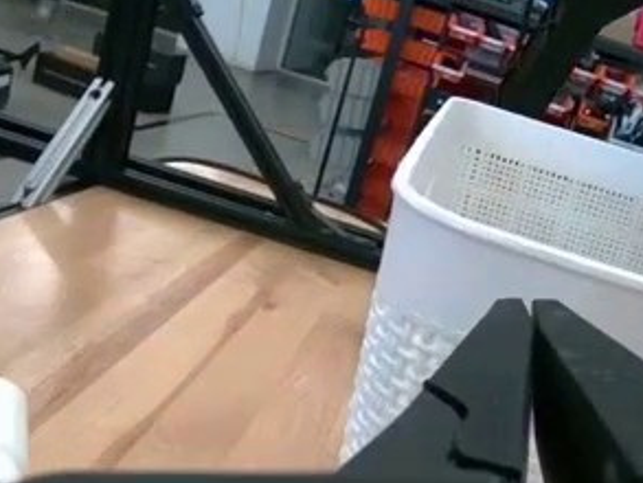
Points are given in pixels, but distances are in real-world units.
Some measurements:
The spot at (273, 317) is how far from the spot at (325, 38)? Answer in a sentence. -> The spot at (325, 38) and the spot at (273, 317) are 4503 millimetres apart.
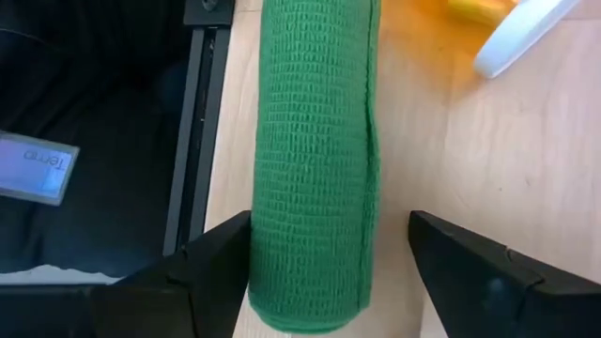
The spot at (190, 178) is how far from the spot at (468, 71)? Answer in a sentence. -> The spot at (468, 71) and the spot at (190, 178) are 120 millimetres apart.
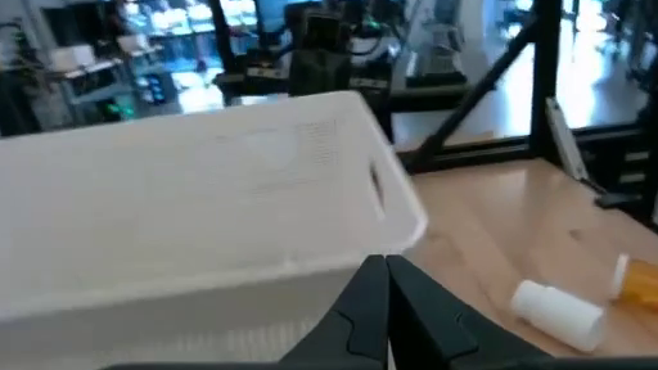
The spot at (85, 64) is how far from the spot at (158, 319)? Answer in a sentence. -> The spot at (158, 319) and the spot at (85, 64) are 4213 millimetres apart.
